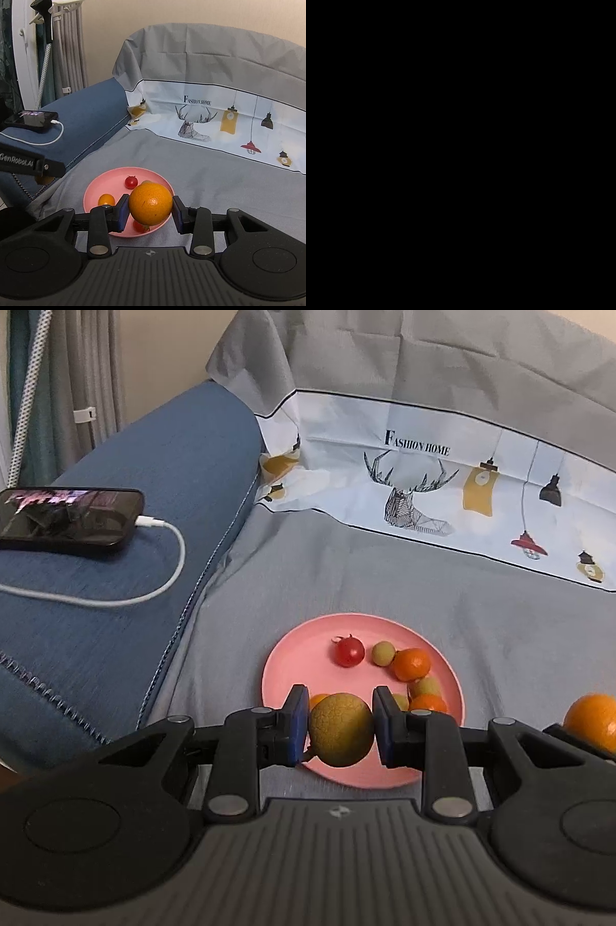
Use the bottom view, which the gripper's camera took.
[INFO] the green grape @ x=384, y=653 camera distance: 39.0 centimeters
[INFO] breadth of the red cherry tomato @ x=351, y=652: 3.4 centimeters
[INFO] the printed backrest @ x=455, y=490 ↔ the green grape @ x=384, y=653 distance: 41.9 centimeters
